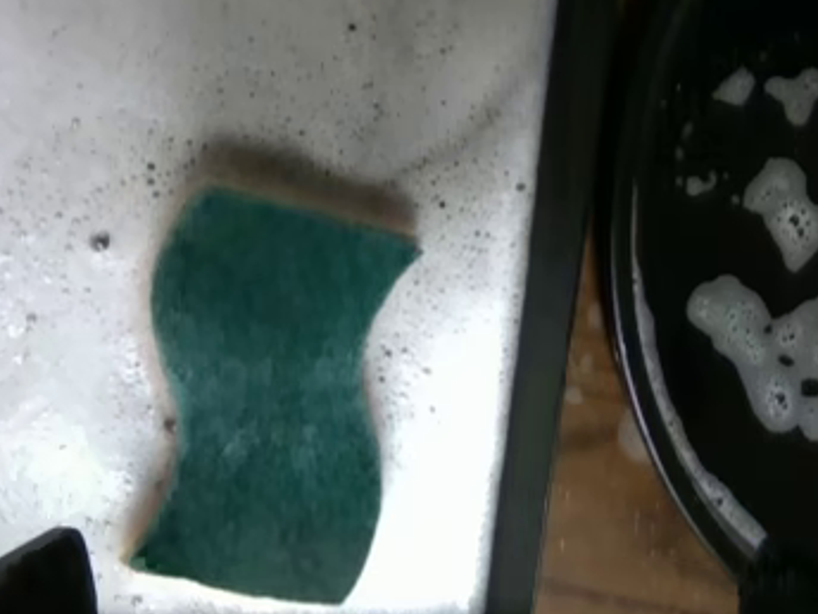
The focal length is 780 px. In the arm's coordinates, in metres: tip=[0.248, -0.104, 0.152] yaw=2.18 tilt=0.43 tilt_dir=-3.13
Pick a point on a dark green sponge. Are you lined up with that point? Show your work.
Dark green sponge: at (274, 274)
Where the gripper would land: (299, 369)
Gap right in the picture ≈ -0.006 m
Gap up in the picture ≈ 0.028 m
Picture right, in the arm's axes = (cos(yaw), sin(yaw)) = (cos(2.18), sin(2.18)) = (-0.572, 0.820)
Picture up, in the arm's axes = (-sin(yaw), cos(yaw)) = (-0.820, -0.572)
Move = gap right × picture right + gap up × picture up = -0.006 × (-0.572, 0.820) + 0.028 × (-0.820, -0.572) = (-0.020, -0.021) m
New position = tip + move = (0.248, -0.104) + (-0.020, -0.021) = (0.228, -0.125) m
Length of the move = √((-0.020)² + (-0.021)²) = 0.029 m
Lined up (within 0.02 m)? 0.029 ≥ 0.02, so no
